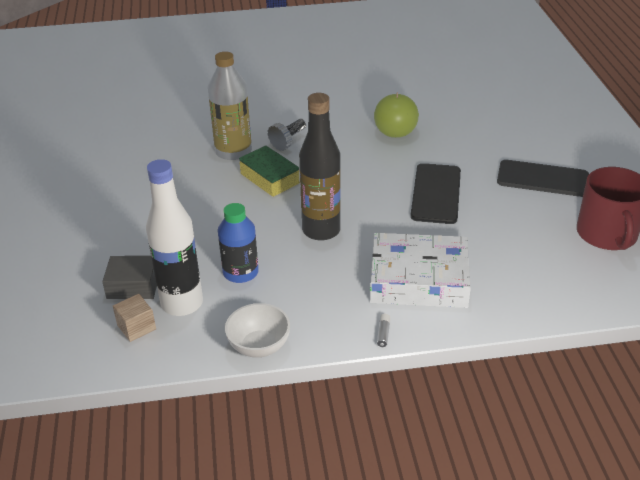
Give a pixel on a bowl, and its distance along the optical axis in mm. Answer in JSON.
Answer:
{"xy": [257, 329], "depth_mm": 1146}

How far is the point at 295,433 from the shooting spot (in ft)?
6.209

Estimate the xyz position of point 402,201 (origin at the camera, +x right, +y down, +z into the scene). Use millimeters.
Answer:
(133, -62, 1369)

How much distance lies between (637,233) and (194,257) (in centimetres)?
65.4

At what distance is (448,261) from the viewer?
1195 mm

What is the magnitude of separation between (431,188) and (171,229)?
18.88 inches

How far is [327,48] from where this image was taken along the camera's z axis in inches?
70.13

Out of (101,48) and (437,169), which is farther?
(101,48)

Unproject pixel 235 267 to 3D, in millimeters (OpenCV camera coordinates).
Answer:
(-120, 39, 1207)

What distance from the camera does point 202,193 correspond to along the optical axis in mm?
1395

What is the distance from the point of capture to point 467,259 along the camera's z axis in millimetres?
1198

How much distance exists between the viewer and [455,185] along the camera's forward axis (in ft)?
4.546

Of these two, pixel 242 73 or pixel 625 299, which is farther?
pixel 242 73

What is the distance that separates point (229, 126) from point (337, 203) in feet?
0.898

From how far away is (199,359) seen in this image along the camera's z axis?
111.3 cm

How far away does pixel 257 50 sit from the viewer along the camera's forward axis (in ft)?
5.840

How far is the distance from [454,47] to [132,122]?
2.251 feet

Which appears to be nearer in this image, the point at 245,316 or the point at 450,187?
the point at 245,316
